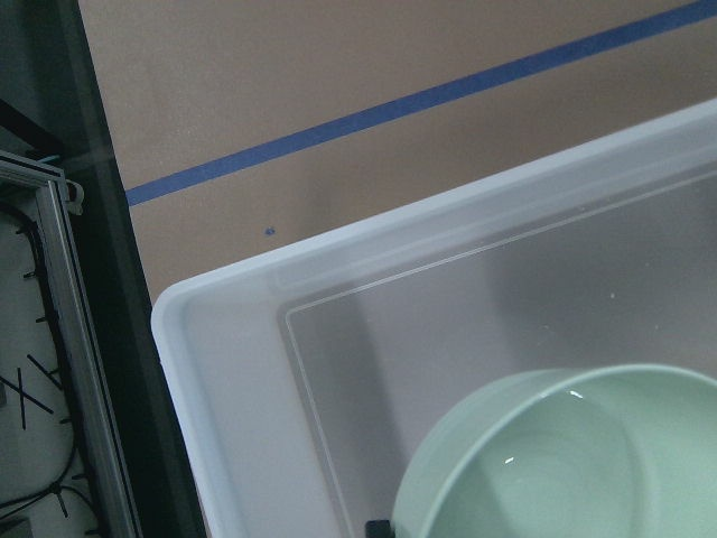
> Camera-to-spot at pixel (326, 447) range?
28 cm
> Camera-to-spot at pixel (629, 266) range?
25 cm
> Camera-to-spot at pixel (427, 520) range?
16 cm
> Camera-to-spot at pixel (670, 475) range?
20 cm
